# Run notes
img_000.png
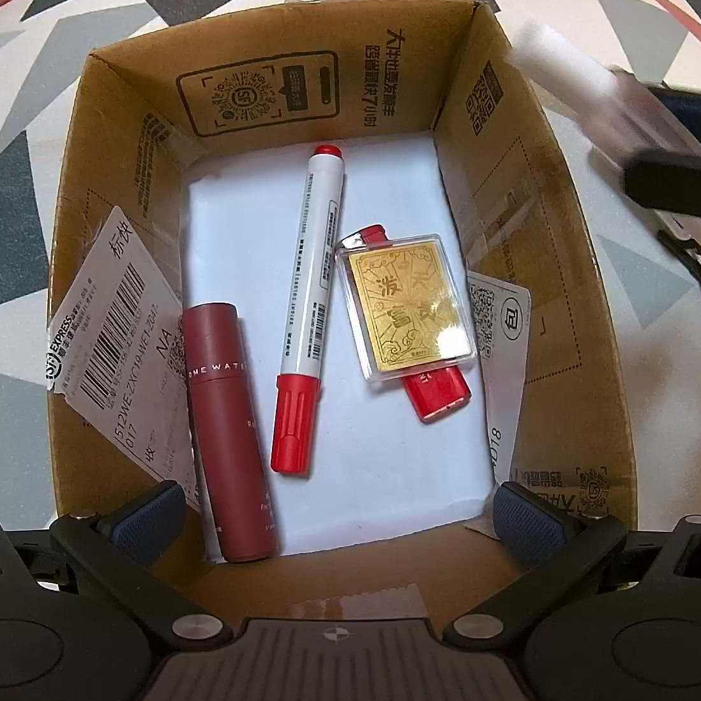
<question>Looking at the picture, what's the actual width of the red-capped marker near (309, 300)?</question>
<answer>About 1.6 cm.</answer>
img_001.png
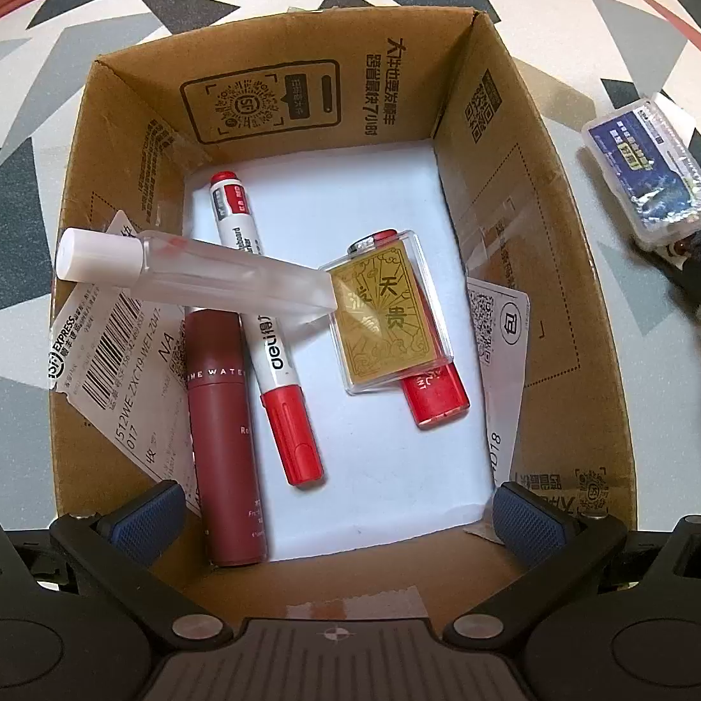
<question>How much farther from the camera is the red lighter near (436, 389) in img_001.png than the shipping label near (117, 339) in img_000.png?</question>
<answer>4.6 cm.</answer>
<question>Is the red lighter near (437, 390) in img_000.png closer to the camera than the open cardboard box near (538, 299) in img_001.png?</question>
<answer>No.</answer>
